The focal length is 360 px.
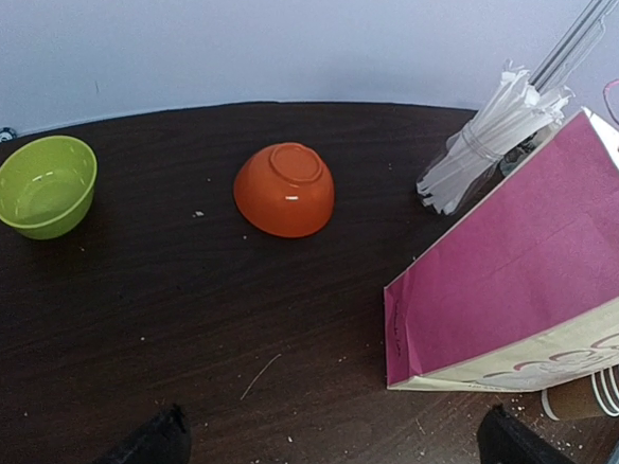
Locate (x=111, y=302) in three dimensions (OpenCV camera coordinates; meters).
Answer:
(-0.179, 0.061, 0.285)

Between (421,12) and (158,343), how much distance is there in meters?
0.556

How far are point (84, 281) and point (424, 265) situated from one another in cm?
31.2

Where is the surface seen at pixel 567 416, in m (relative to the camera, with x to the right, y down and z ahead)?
(0.324, 0.231, 0.323)

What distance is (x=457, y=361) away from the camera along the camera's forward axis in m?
0.226

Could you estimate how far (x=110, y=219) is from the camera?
32.7 cm

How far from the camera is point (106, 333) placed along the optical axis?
0.269 m

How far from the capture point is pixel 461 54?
22.25 inches

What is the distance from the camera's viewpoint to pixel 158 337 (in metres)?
0.282

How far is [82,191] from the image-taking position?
31.3cm

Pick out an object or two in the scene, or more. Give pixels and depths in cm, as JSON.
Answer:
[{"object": "upturned orange bowl", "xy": [284, 188], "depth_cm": 35.2}, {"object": "green bowl", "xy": [43, 186], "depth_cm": 30.6}, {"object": "cups", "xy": [605, 389], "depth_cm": 25.8}]

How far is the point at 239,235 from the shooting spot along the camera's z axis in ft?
1.189

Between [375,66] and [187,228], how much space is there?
396 millimetres

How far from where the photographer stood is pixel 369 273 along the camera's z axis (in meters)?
0.383

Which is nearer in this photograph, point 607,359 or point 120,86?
point 607,359

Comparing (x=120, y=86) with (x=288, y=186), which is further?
(x=120, y=86)

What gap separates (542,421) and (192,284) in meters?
0.442

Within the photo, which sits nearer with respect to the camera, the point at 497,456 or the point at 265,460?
the point at 497,456
